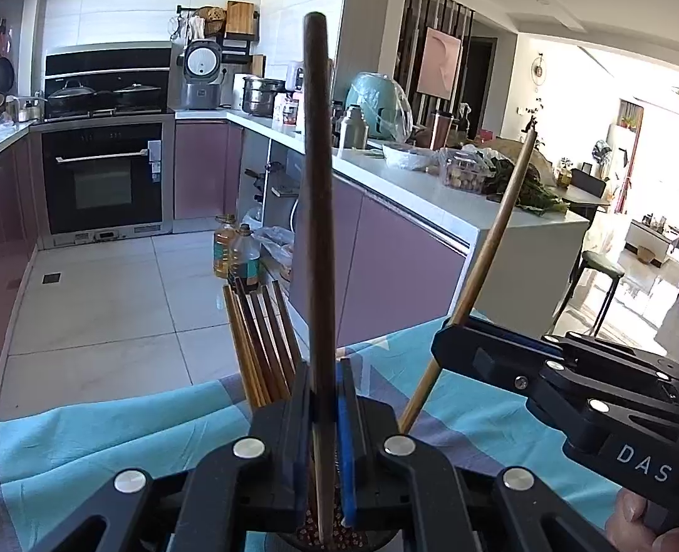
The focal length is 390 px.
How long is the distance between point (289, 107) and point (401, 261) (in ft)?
3.92

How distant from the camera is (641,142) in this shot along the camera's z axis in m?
3.69

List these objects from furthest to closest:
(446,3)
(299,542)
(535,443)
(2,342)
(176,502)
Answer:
1. (446,3)
2. (2,342)
3. (535,443)
4. (299,542)
5. (176,502)

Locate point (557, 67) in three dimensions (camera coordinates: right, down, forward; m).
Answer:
(2.926, -2.730, 3.965)

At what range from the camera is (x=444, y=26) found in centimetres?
330.9

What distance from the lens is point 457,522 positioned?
5.5 centimetres

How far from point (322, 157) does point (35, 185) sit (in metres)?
2.42

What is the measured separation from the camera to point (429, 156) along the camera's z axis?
1129 millimetres

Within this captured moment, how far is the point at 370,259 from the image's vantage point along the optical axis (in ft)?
3.80

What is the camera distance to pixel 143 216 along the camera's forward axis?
2.19 m

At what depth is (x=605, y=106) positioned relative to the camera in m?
4.33

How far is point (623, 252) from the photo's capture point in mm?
3762

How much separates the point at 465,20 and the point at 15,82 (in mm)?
4244

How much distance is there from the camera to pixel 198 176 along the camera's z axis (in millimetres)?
2265

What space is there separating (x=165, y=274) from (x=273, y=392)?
1.85 metres

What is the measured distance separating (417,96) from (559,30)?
2.07 meters

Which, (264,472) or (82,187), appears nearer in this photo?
(264,472)

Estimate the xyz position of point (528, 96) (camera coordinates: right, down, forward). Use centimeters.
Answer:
(247.3, -229.7, 416.9)

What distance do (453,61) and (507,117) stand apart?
48.41 inches

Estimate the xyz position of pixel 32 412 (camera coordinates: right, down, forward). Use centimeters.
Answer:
(-106.2, 48.2, 96.6)

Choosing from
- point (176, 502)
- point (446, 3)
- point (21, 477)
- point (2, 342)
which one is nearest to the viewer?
point (176, 502)

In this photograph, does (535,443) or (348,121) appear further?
(348,121)

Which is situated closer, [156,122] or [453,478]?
[453,478]
